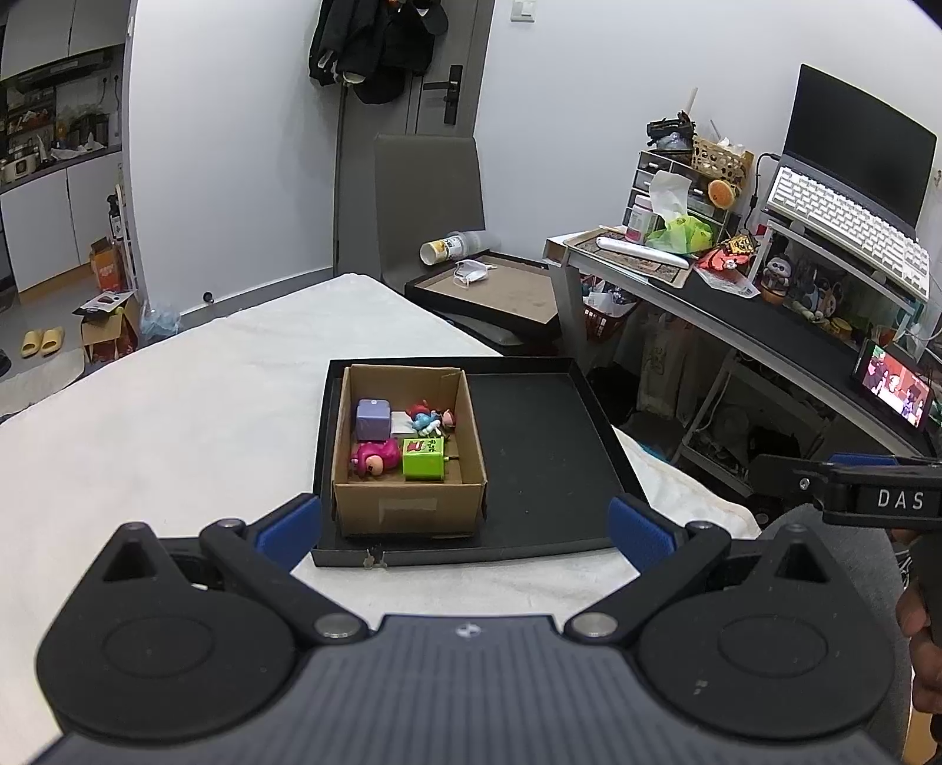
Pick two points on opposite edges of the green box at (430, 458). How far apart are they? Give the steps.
Physical size ~ 5.5 cm
Opposite edges: (401, 460), (447, 457)
Size in the image = sqrt((447 - 401)**2 + (460 - 457)**2) = 46 px
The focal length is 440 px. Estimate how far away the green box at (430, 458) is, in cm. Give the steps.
Distance from the camera = focal length * physical size / size in the image = 440 * 5.5 / 46 = 52.6 cm
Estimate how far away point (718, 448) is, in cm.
92.8
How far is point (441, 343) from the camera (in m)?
0.815
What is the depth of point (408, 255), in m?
1.151
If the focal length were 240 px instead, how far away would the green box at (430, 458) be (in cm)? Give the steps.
Distance from the camera = focal length * physical size / size in the image = 240 * 5.5 / 46 = 28.7 cm
